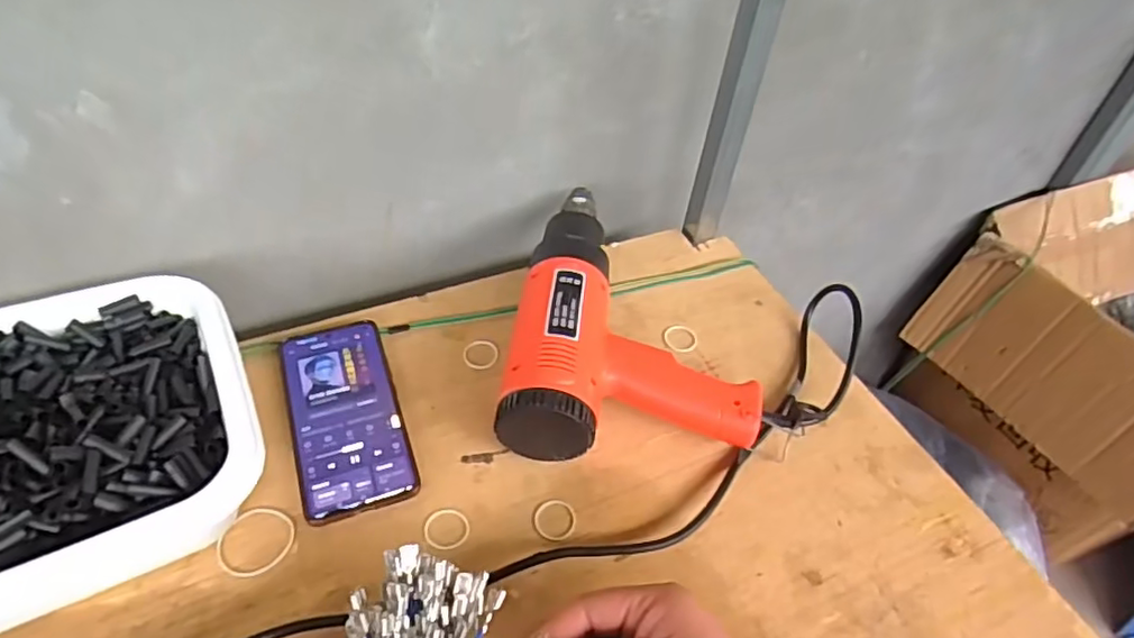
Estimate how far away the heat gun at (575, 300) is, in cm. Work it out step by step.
Opposite edges: (578, 186), (578, 457)
Physical span parallel to the image plane ≈ 22.1 cm
Span in the image = 457 − 186 = 271 px
Focal length ≈ 670 px
Depth = focal length × physical span ÷ span in the image = 670 × 22.1 ÷ 271 = 54.6 cm
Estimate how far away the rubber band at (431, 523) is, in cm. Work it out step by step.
Opposite edges: (422, 529), (470, 529)
Physical span parallel to the image plane ≈ 3.2 cm
Span in the image = 470 − 422 = 48 px
Depth = focal length × physical span ÷ span in the image = 670 × 3.2 ÷ 48 = 44.7 cm
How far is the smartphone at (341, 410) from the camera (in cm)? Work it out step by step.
Opposite edges: (315, 331), (364, 510)
Physical span parallel to the image plane ≈ 13.7 cm
Span in the image = √((364 − 315)² + (510 − 331)²) = 186 px
Depth = focal length × physical span ÷ span in the image = 670 × 13.7 ÷ 186 = 49.3 cm
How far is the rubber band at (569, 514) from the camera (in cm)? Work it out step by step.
Opposite edges: (531, 520), (577, 520)
Physical span parallel to the image plane ≈ 3.1 cm
Span in the image = 577 − 531 = 46 px
Depth = focal length × physical span ÷ span in the image = 670 × 3.1 ÷ 46 = 45.2 cm
